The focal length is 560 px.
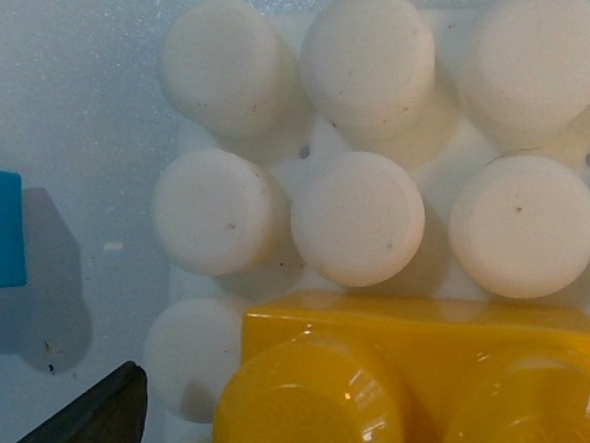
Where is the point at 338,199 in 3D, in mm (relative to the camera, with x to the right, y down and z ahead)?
(8, -4, 106)

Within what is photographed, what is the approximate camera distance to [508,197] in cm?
9.8

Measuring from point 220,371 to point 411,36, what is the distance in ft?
0.242

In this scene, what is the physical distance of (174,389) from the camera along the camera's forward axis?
0.113 meters

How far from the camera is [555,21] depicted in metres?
0.098

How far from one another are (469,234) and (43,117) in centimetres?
11.8

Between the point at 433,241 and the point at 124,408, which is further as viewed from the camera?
the point at 433,241

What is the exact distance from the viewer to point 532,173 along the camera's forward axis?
98 mm

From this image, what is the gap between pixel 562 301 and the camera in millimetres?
107

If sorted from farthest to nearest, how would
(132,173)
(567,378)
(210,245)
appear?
1. (132,173)
2. (210,245)
3. (567,378)

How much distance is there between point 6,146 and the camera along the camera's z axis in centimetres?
15.8

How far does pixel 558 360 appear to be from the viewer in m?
0.071

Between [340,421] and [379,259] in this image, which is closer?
[340,421]

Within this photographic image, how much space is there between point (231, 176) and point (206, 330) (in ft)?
0.103

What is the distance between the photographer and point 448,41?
0.379ft

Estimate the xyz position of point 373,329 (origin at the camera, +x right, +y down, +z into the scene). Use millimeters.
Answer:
(12, 17, 84)

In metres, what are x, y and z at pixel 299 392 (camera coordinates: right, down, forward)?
(0.001, 0.022, 0.069)

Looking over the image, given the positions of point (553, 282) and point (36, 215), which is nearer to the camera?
point (553, 282)

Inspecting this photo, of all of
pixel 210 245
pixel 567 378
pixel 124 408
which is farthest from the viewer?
pixel 210 245

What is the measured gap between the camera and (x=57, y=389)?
0.495 ft

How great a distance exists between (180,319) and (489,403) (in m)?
0.067

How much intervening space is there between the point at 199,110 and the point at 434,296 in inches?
2.39
